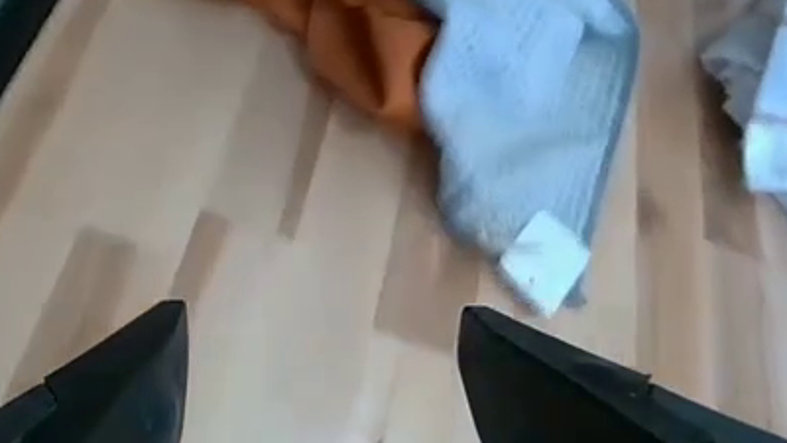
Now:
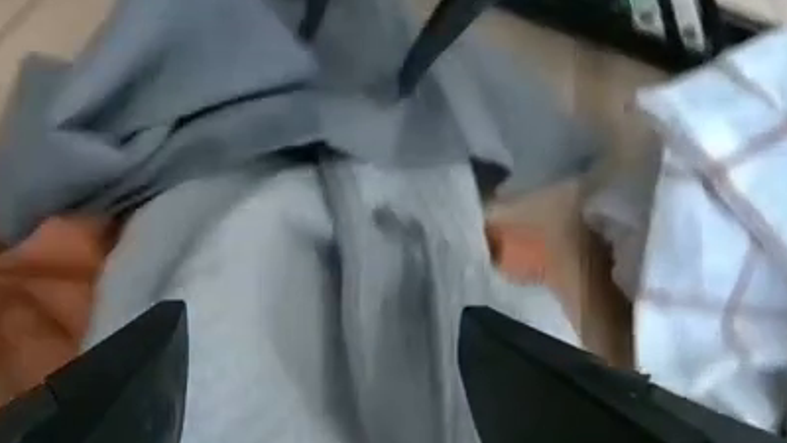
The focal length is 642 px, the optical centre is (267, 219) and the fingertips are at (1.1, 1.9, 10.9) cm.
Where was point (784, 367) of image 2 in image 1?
out of view
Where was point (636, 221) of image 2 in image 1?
[754, 62]
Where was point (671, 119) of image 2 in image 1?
out of view
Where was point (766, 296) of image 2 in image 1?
out of view
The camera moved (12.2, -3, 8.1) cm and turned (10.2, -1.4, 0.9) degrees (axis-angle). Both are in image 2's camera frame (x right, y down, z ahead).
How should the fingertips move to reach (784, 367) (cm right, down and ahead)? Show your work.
In image 1: out of view, so can't triangulate
Estimated depth ≈ 27.1 cm
Right of the camera ≈ 22.1 cm
Down from the camera ≈ 6.3 cm
From the fingertips = (right, down, depth) - fingertips = (22.1, 6.3, 27.1) - (1.1, 1.9, 10.9) = (21.0, 4.4, 16.2) cm
Between the fingers? no
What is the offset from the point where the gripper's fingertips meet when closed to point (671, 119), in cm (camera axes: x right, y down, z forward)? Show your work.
In image 1: out of view, so can't triangulate
Estimated depth ≈ 28.1 cm
Right of the camera ≈ 17.9 cm
Down from the camera ≈ -4.4 cm
From the fingertips = (right, down, depth) - fingertips = (17.9, -4.4, 28.1) - (1.1, 1.9, 10.9) = (16.8, -6.3, 17.2) cm
Between the fingers? no
